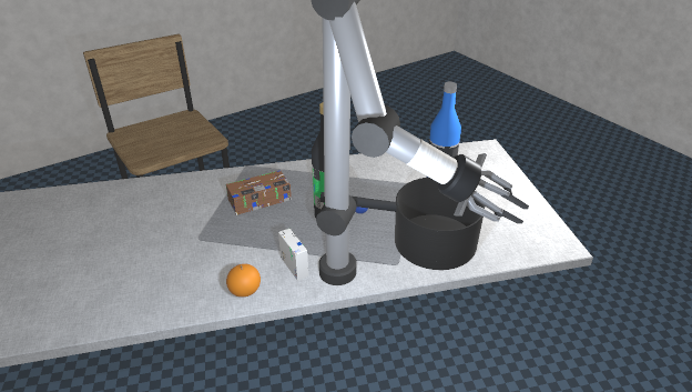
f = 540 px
[INFO] distance from camera to the box near [258, 192]: 4 ft
[INFO] spatial distance the pot near [430, 214] to the surface at [324, 363]: 3 ft
[INFO] distance from camera to the pot near [430, 214]: 4 ft
[INFO] viewer distance to the surface at [186, 249]: 4 ft
